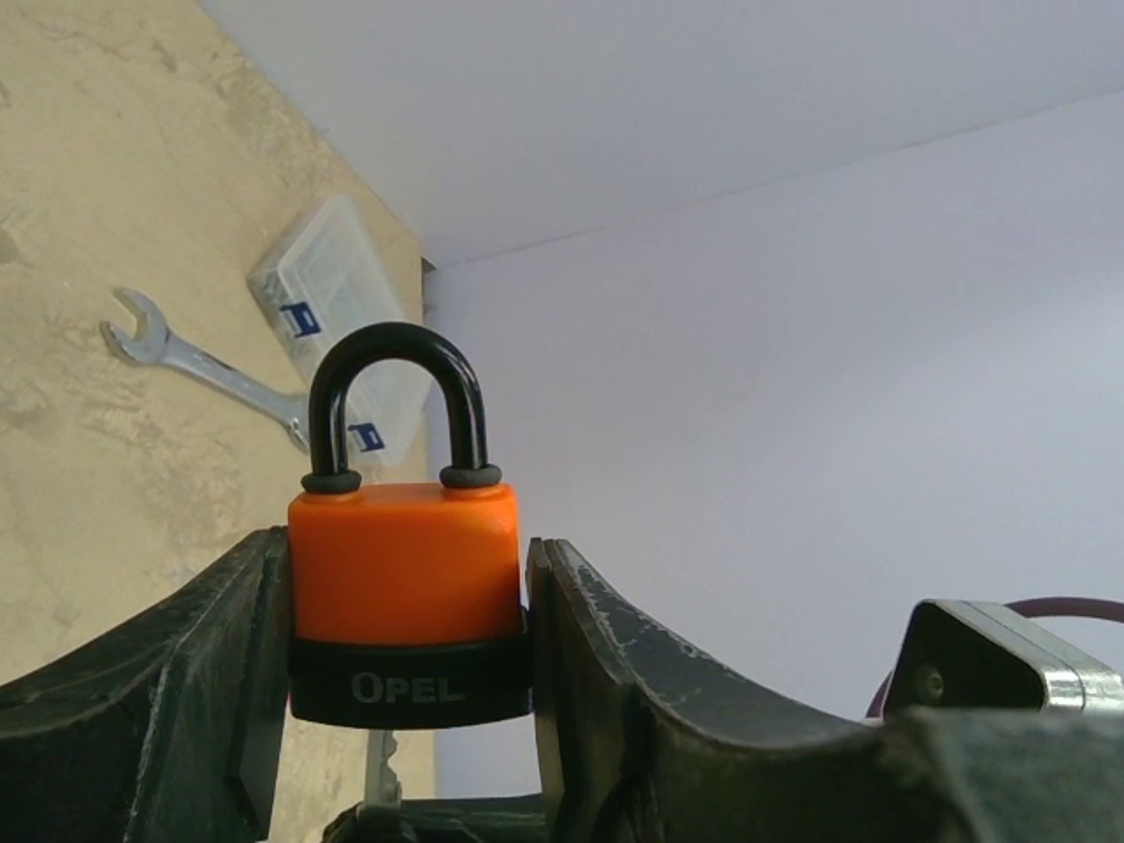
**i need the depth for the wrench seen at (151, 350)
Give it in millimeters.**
approx. 454 mm

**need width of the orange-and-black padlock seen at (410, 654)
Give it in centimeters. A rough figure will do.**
approx. 4 cm

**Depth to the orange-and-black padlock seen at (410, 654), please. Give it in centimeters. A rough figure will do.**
approx. 12 cm

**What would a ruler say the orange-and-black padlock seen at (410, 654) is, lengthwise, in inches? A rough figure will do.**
approx. 3 in

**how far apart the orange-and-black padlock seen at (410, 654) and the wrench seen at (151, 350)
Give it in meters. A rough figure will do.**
approx. 0.39 m

